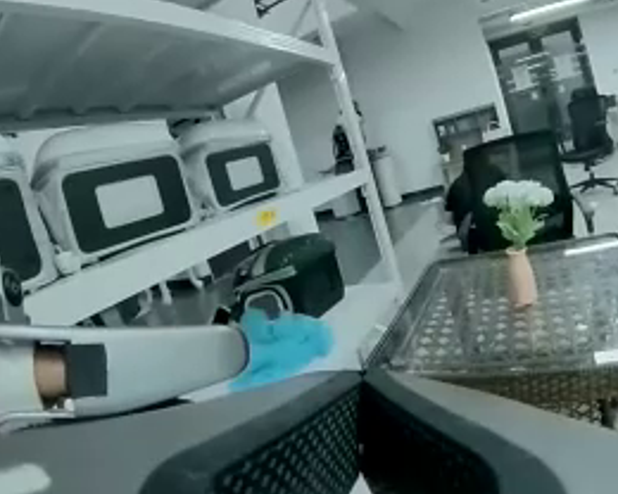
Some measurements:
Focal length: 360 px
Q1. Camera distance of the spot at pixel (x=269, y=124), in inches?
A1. 59.5 in

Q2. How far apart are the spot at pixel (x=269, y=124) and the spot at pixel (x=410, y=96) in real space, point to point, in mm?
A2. 3588 mm

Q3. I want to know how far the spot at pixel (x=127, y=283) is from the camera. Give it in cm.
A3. 48.6 cm

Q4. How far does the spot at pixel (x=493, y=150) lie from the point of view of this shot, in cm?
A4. 157.0 cm

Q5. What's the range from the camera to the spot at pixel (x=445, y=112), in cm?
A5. 425.6 cm

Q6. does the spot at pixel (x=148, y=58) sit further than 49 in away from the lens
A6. no

